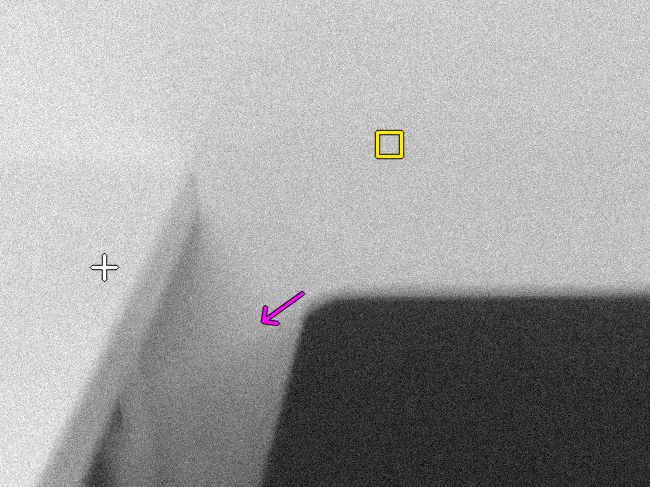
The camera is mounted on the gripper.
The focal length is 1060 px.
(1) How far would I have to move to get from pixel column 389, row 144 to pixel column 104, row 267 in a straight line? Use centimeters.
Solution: about 18.4 cm
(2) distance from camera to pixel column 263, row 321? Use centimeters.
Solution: about 70.9 cm
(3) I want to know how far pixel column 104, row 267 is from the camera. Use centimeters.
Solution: about 60.0 cm
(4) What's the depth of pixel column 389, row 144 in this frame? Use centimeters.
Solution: about 64.5 cm
